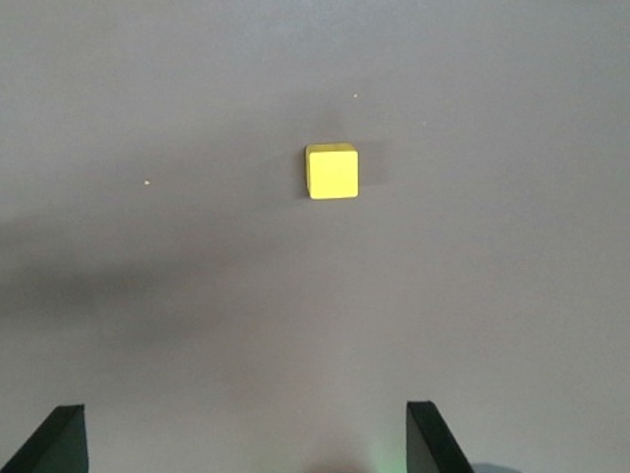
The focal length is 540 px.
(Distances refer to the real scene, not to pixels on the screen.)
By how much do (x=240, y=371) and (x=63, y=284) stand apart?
0.783ft

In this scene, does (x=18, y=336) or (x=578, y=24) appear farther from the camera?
(x=18, y=336)

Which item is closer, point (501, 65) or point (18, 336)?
point (501, 65)

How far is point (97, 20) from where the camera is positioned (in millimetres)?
535

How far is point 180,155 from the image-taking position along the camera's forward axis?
587 millimetres

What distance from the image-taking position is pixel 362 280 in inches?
25.77

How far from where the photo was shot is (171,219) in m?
0.61

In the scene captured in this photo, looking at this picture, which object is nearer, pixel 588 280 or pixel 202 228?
pixel 202 228

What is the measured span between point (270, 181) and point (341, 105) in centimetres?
11.4

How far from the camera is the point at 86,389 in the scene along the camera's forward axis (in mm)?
674

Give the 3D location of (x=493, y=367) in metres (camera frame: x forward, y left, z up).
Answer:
(0.709, -0.226, -0.165)

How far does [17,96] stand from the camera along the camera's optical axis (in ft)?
1.81

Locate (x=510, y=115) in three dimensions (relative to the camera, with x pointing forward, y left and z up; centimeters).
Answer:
(60.4, -21.4, 13.3)

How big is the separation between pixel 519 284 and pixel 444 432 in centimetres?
58.1

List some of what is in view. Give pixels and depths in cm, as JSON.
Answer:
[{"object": "block", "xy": [331, 171], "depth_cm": 55.6}]

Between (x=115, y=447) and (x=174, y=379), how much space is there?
0.13 metres

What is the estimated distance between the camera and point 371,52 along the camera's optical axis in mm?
569

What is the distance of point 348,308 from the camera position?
665 mm
